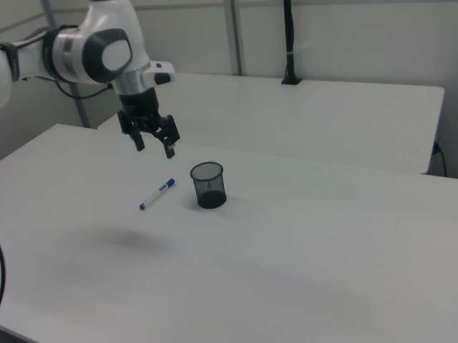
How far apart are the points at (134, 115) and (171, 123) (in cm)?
7.7
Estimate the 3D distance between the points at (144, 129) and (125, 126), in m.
0.061
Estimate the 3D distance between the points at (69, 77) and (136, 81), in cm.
12.8
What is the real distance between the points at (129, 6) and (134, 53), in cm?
8.5
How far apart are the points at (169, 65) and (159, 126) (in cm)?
13.4
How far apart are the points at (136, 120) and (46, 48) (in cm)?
23.9
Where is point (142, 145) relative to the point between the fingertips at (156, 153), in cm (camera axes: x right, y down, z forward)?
-3.7, -1.9, 1.9
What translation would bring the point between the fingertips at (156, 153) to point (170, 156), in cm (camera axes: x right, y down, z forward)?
3.8, 0.8, -3.5
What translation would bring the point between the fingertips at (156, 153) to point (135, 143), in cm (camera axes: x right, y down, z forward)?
-4.8, -2.3, 0.2
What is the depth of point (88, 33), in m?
0.743
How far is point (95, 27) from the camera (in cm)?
75.4
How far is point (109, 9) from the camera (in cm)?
77.3
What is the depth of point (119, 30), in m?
0.784
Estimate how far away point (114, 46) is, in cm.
76.1
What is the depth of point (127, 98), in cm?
88.6
